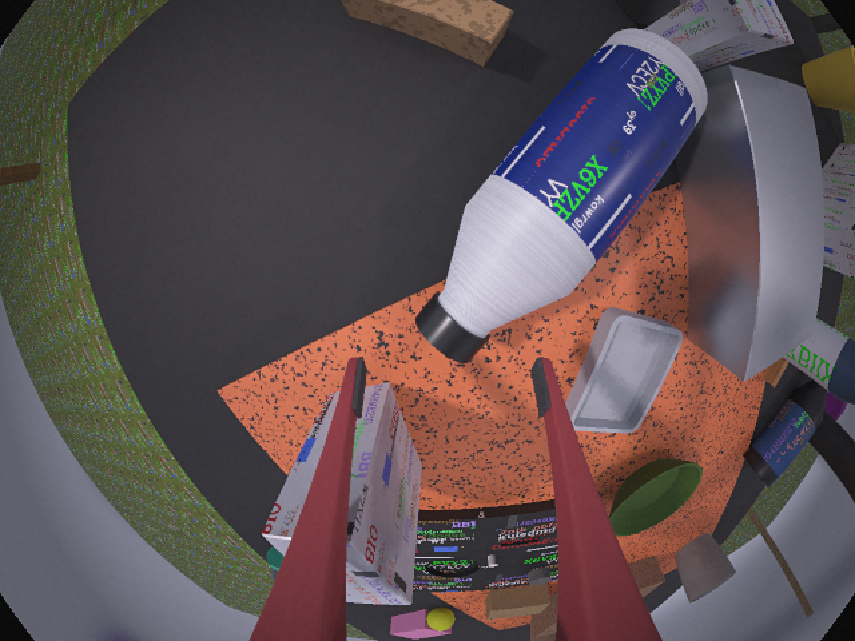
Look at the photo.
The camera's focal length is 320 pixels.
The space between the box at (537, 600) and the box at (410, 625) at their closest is 9.2 centimetres.
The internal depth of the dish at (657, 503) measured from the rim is 2.0 centimetres.
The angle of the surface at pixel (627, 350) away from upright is 90 deg.
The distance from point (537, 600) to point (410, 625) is 20.7 centimetres.
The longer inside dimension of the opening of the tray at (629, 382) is 7.0 centimetres.
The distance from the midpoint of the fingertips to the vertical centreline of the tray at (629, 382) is 11.4 centimetres.
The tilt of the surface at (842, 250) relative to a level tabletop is 90 deg.
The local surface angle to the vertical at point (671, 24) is 0 deg.
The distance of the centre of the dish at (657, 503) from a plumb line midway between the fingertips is 24.7 centimetres.
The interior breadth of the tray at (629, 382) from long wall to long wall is 5.3 centimetres.
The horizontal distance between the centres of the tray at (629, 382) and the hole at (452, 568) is 24.8 centimetres.
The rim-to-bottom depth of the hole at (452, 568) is 0.7 centimetres.
